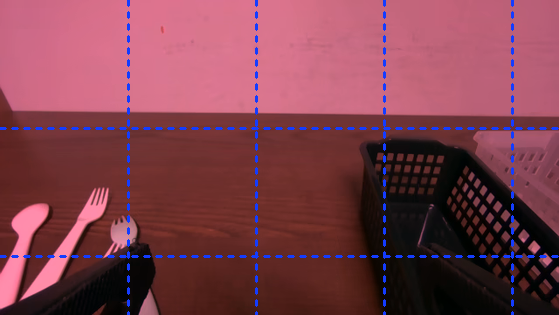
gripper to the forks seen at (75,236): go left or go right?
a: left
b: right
a
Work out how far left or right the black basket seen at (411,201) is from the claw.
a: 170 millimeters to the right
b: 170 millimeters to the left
a
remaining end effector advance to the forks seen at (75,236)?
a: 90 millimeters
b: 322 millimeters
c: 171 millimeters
c
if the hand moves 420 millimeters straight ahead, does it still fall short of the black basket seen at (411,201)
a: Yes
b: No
b
